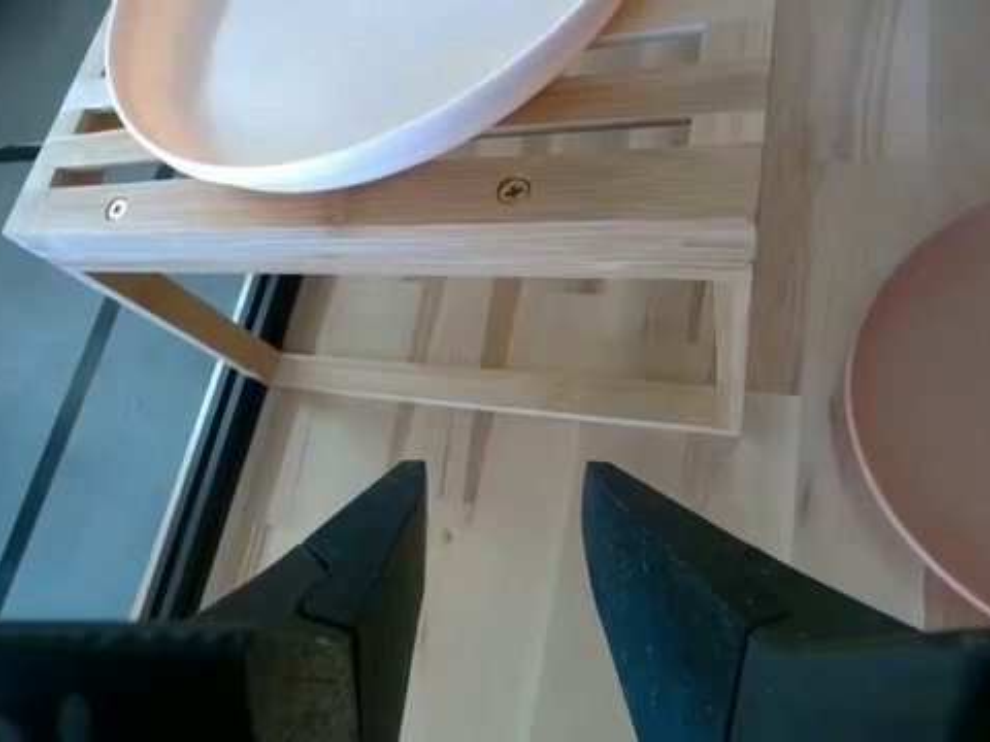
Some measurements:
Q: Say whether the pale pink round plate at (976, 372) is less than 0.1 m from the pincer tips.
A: no
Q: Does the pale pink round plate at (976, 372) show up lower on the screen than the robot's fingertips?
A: no
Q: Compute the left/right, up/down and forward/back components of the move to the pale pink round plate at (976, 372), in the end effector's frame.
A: right: 0.197 m, then down: 0.032 m, then forward: 0.151 m
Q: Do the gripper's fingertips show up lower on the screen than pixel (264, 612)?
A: no
